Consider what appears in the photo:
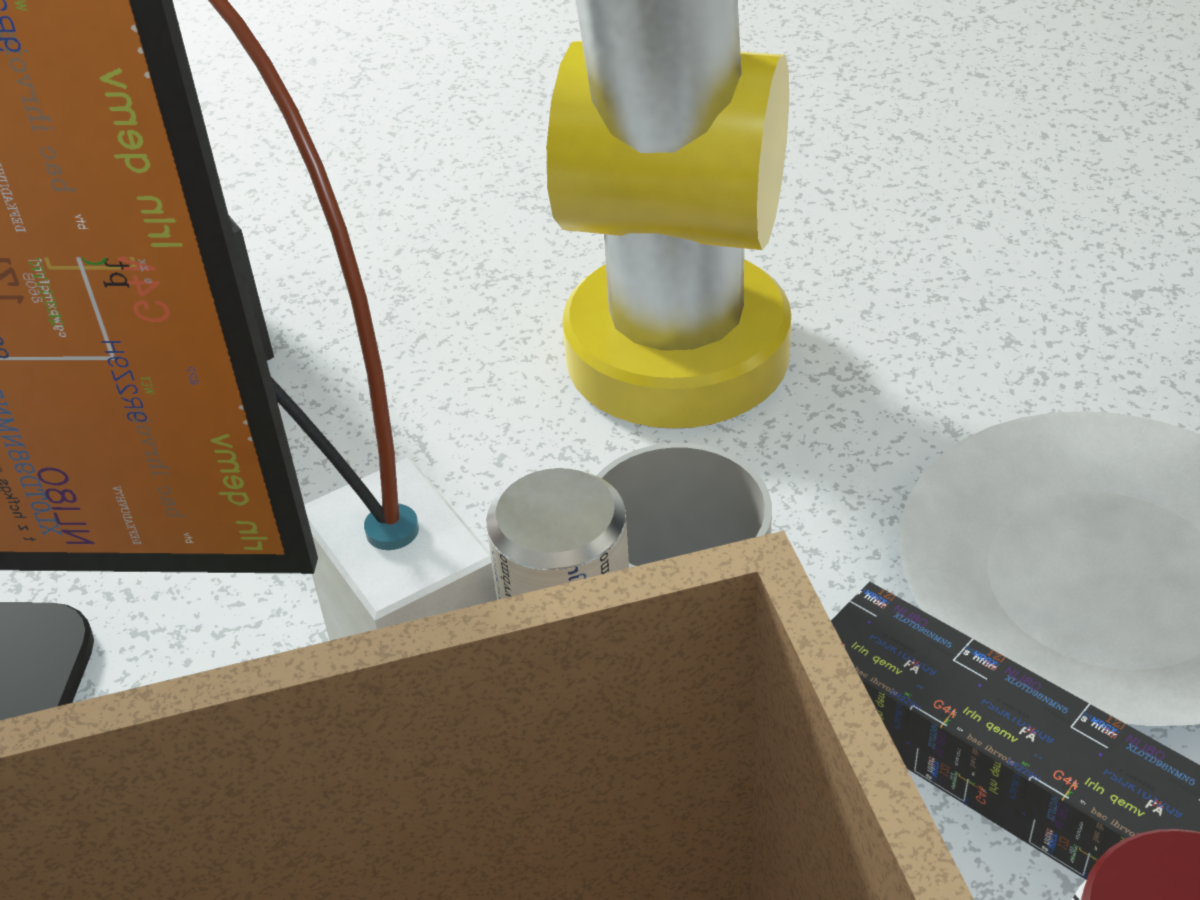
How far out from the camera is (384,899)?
498mm

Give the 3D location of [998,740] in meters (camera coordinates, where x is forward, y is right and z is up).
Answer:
(0.612, 0.157, -0.114)

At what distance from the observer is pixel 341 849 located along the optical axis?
1.558 feet

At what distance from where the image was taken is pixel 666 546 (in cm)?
72.4

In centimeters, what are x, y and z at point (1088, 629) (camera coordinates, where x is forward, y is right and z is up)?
(69.6, 21.9, -8.0)

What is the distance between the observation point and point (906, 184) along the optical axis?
0.969m

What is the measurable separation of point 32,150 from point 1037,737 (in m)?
0.423

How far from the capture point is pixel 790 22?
44.45 inches

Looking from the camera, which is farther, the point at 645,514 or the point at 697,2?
the point at 645,514

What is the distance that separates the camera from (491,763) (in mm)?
467

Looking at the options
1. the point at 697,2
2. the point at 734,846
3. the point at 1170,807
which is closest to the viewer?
the point at 734,846

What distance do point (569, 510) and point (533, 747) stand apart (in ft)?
0.446

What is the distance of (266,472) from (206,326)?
0.066 m

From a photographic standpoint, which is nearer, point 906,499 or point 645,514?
point 645,514

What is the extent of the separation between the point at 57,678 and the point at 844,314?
45.8cm

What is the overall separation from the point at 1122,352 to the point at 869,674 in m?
0.301

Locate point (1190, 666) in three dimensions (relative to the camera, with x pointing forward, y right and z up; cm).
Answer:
(67.6, 25.7, -9.4)

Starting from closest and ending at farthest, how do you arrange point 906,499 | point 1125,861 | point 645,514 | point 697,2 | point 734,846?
1. point 1125,861
2. point 734,846
3. point 697,2
4. point 645,514
5. point 906,499

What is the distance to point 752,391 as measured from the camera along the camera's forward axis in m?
0.809

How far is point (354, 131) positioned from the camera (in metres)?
1.051

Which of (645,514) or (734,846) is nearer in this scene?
(734,846)

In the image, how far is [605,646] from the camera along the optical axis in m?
0.446

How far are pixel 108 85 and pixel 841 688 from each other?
26.4 centimetres
